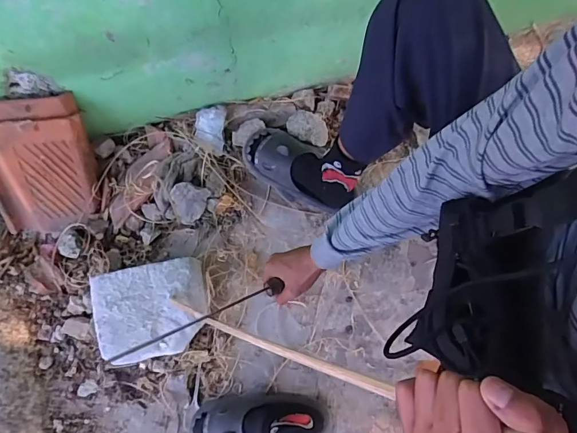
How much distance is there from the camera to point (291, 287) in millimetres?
688

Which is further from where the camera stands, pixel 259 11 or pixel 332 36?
pixel 332 36

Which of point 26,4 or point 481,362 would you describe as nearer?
point 481,362

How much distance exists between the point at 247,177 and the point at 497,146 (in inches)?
27.55

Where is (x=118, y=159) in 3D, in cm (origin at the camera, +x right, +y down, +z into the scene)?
(-42.5, -14.3, 103.1)

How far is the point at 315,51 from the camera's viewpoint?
0.907 meters

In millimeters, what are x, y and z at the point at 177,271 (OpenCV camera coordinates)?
(-238, 119, 885)

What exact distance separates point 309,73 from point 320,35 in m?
0.134

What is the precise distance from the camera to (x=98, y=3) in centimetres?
66.5

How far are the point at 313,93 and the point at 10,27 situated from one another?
63.3 cm

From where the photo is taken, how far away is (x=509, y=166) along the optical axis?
409 millimetres

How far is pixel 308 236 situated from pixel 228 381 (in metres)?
0.372

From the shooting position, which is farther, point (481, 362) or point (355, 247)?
point (355, 247)

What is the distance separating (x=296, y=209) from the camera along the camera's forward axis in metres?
0.996

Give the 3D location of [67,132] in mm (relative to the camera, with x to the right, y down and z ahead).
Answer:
(-468, -179, 872)

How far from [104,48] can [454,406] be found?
2.608 feet

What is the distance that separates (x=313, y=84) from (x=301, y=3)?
280 mm

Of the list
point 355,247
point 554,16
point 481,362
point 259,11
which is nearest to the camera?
point 481,362

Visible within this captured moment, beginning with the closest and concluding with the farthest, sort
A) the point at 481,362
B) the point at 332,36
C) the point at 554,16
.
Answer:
the point at 481,362 < the point at 332,36 < the point at 554,16

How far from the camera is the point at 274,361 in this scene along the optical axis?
0.936 meters

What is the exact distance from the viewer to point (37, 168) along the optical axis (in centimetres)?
90.5

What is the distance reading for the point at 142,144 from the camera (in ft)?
3.326

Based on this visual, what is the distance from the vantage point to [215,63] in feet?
2.866
